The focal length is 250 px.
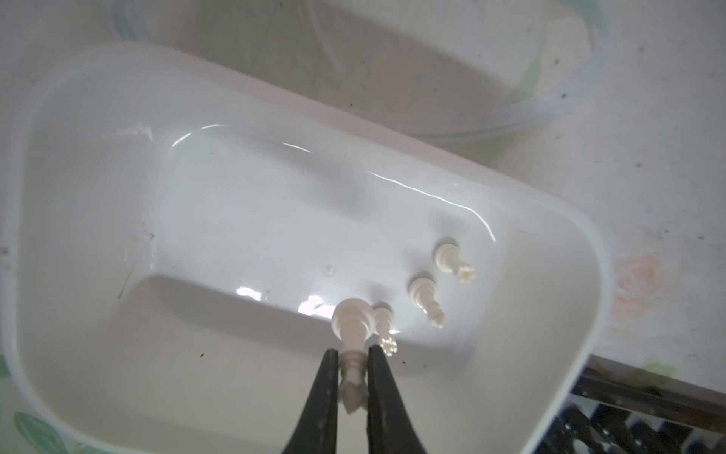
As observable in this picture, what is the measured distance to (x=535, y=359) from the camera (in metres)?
0.14

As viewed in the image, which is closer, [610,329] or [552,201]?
[552,201]

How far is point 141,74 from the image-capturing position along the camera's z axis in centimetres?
8.7

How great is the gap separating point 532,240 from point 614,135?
94mm

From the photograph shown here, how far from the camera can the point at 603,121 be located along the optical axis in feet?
0.53

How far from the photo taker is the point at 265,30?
5.50 inches

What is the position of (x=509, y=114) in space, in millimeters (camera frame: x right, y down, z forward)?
(96, -60, 157)

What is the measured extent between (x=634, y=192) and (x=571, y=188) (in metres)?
0.05

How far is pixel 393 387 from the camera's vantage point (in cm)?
7.4

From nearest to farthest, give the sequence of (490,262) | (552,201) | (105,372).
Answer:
(552,201)
(105,372)
(490,262)

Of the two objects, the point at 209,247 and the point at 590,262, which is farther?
the point at 209,247

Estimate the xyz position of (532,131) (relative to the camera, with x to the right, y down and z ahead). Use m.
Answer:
(0.112, -0.051, 0.160)

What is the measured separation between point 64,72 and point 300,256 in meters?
0.12

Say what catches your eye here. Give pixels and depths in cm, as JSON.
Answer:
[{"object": "white tray", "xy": [78, 157], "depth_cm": 10.2}]

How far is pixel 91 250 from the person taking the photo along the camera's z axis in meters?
0.12

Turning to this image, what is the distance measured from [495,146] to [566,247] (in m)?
0.07

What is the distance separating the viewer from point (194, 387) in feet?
0.48

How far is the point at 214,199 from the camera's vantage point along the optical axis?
15.4cm
